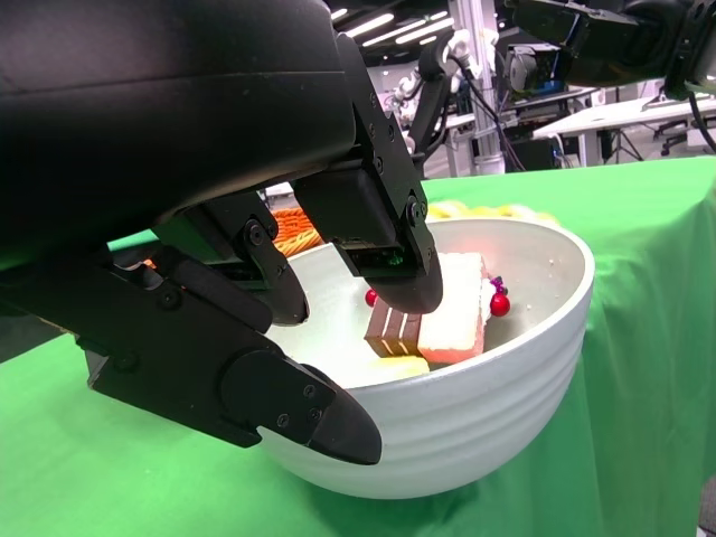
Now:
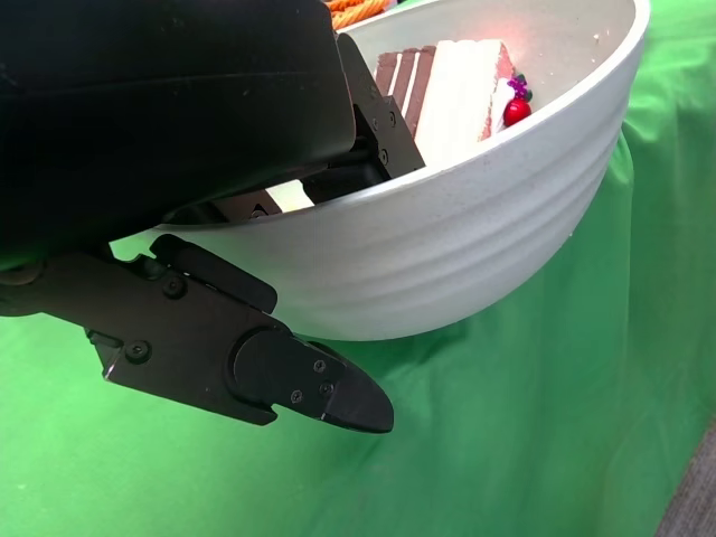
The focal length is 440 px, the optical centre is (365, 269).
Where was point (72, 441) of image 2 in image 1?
out of view
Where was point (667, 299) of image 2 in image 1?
[624, 466]
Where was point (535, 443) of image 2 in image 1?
out of view
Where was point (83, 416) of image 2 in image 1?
out of view
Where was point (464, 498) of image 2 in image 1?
out of view
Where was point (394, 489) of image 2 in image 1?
out of view
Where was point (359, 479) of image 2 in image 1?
out of view
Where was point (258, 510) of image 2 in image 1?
out of view
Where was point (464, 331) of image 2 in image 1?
[476, 492]
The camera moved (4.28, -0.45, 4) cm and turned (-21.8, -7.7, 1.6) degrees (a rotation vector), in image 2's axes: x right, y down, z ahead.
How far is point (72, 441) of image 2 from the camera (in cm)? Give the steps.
Match in image 1: out of view, so can't triangulate
Estimated depth ≈ 20.8 cm
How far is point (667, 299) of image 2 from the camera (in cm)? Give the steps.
Match in image 1: (624, 466)
Lens distortion: small
With the camera's turn undone = (624, 466) rotated by (21.8, 7.7, -1.6) degrees = (686, 288)
Parallax in x = 686 - 667 = 19 px
Pixels from centre = 686 - 365 = 321 px
Depth = (focal length * move right - pixels from centre * move ahead) / parallax = (440 * 4.28 - 321 * 4) / 19 = (1883.2 - 1284) / 19 = 599.2 / 19 = 31.5 cm
